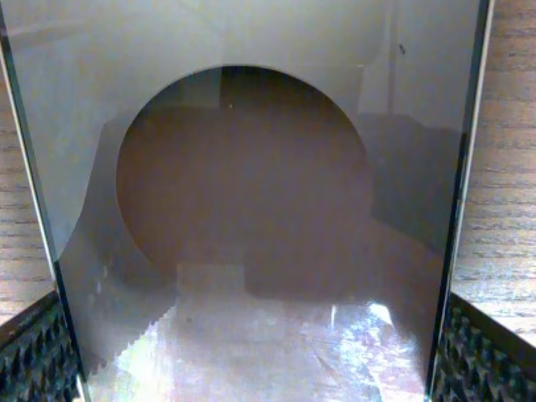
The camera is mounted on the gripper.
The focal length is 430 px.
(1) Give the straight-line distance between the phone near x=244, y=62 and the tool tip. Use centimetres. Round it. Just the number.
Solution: 6
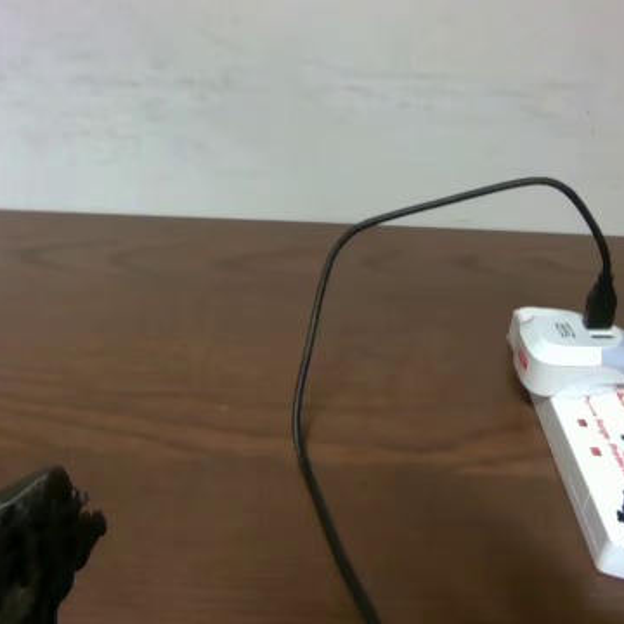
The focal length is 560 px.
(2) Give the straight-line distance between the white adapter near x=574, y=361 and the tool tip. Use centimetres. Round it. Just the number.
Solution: 27
